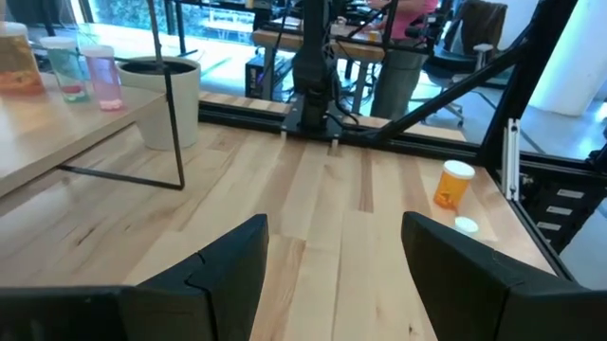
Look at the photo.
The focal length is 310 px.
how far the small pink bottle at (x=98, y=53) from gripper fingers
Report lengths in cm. 30.8 cm
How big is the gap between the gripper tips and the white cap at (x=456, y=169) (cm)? 41.7 cm
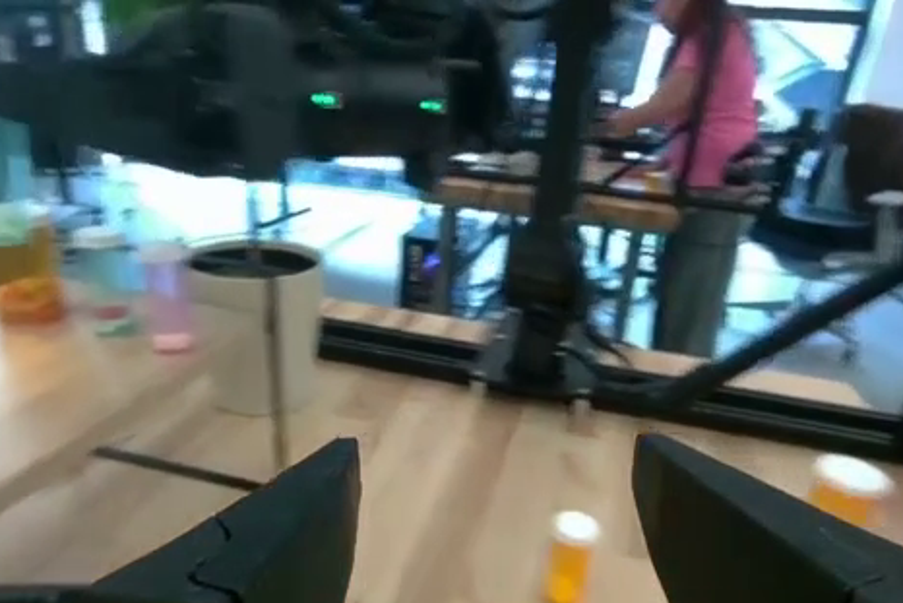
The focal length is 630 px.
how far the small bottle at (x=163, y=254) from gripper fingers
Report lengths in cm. 29.4 cm
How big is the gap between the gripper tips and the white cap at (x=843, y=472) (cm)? 44.1 cm
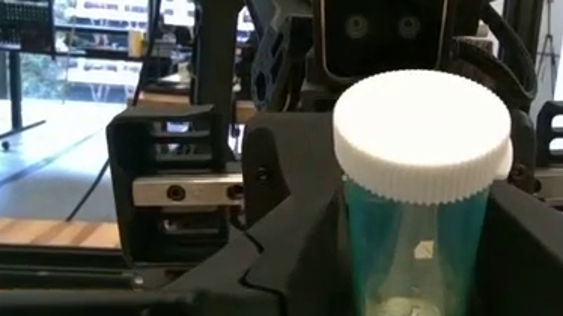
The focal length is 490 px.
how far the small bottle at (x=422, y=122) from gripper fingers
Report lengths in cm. 4.3 cm
